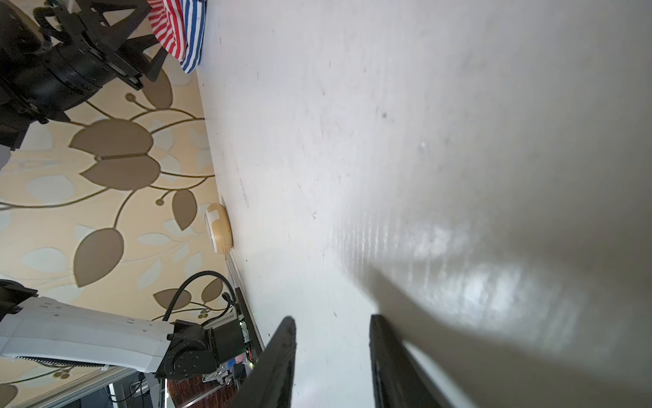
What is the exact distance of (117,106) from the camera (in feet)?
1.625

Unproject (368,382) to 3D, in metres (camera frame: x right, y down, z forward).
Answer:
(0.017, 0.086, 0.113)

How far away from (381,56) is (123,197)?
713 mm

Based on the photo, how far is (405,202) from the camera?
7.0 cm

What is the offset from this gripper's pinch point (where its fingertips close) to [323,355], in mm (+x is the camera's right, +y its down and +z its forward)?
(-6, 52, 64)

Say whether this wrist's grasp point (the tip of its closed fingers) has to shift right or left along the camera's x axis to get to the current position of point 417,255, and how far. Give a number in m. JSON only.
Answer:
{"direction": "right", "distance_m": 0.028}

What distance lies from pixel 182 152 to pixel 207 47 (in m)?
0.352

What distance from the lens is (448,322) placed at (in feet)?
0.221

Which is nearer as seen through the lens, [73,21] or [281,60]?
[281,60]

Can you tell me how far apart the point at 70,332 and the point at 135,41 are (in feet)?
1.374

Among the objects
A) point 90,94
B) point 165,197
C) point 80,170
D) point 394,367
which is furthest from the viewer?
point 165,197

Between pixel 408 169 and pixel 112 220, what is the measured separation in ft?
2.435

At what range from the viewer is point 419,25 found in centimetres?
5.4

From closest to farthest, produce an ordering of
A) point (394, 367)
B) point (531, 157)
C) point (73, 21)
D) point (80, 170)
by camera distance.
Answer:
point (531, 157)
point (394, 367)
point (73, 21)
point (80, 170)

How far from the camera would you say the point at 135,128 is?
523 mm

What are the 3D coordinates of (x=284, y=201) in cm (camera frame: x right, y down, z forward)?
(-3.4, 0.2, 15.8)

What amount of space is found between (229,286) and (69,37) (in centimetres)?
49.0

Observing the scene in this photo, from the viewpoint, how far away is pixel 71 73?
1.069ft

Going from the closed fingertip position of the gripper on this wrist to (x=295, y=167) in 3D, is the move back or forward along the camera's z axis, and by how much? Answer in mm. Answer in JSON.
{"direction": "forward", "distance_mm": 36}

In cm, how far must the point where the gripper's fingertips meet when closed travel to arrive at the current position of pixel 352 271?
2.4

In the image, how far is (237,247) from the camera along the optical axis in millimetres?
448

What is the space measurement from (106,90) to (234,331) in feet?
1.771

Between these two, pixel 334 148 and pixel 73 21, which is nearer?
pixel 334 148

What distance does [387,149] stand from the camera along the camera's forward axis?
70 millimetres

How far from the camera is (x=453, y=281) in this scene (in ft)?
0.208

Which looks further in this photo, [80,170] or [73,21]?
[80,170]

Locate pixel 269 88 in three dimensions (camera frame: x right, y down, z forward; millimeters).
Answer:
(-40, -65, 142)
